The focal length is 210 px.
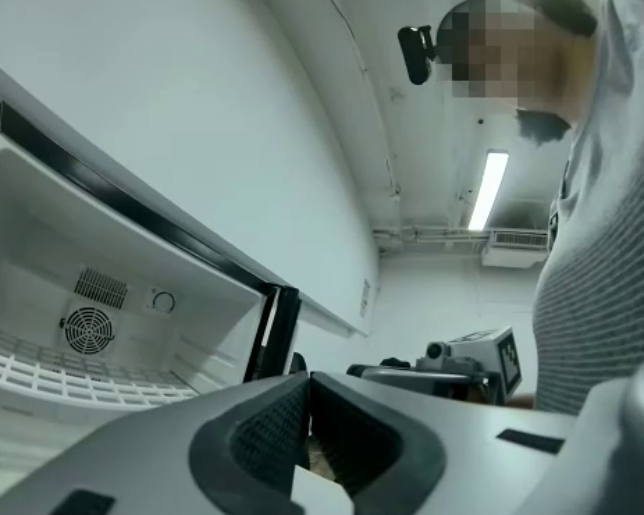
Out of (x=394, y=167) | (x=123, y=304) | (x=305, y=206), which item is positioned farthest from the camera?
(x=394, y=167)

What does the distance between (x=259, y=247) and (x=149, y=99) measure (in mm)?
801

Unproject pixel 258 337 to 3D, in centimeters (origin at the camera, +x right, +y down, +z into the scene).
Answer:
(-9.9, 12.5, 30.4)

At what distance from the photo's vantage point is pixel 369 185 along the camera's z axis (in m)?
2.53

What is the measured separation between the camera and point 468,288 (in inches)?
125.14

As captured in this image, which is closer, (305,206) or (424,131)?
(305,206)

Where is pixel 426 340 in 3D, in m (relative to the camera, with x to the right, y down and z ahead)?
(1.694, 1.312, 3.083)

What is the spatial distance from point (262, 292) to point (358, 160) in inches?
88.61

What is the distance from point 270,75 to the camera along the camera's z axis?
1.05 m

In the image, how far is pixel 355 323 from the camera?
2653 mm

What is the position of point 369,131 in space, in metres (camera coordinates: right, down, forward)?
(0.467, -1.215, 1.867)

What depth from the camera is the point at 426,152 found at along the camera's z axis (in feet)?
6.96

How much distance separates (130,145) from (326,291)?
162.9 centimetres

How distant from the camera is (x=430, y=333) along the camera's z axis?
3.11 m

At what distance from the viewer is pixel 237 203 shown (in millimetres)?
917

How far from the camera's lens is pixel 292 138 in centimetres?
130.2

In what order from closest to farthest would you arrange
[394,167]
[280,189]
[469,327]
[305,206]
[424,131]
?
[280,189] < [305,206] < [424,131] < [394,167] < [469,327]

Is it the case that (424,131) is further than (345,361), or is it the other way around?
(345,361)

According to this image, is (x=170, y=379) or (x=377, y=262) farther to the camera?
(x=377, y=262)

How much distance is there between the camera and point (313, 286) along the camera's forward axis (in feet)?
5.24

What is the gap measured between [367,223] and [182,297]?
9.524 ft

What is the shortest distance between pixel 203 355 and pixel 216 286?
0.14 metres

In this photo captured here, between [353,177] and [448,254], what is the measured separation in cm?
238.8
